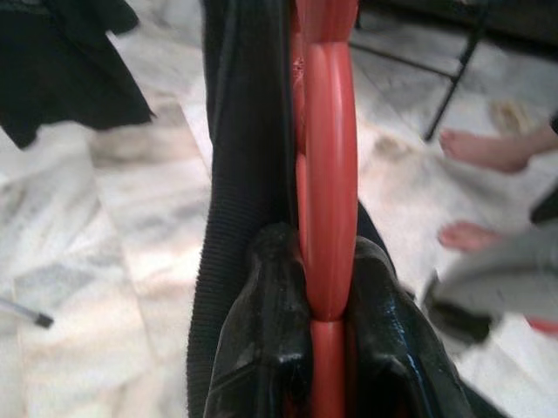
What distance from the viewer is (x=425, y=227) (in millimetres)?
928

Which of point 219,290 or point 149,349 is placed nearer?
point 219,290

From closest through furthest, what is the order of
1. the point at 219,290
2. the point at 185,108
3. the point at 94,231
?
the point at 219,290
the point at 94,231
the point at 185,108

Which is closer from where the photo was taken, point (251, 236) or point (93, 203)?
point (251, 236)

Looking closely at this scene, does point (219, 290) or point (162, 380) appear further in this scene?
point (162, 380)

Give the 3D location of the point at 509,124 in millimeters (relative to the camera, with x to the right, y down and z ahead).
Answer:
(818, -297, 1286)

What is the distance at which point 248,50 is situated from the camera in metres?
0.099

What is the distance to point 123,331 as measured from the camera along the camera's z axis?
33.02 inches

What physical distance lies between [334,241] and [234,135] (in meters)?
0.055

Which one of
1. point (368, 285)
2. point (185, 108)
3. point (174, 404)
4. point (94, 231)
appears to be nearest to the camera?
point (368, 285)

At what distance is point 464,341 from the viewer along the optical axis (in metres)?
0.375

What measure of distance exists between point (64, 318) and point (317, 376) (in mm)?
990

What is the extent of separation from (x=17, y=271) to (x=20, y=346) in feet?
0.655

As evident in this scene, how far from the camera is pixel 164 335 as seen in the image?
828mm

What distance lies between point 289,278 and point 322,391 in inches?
0.81

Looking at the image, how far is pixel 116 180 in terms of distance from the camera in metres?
1.049

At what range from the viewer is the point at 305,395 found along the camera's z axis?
2.22 inches

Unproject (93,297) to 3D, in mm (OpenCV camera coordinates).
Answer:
(-469, 224, 882)

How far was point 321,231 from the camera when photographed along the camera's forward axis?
6.0cm

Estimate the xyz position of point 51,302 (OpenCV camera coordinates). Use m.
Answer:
(-0.574, 0.237, 0.883)

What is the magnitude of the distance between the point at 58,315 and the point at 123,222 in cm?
27.2

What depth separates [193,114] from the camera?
116.4 cm

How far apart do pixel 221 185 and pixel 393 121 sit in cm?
110.3
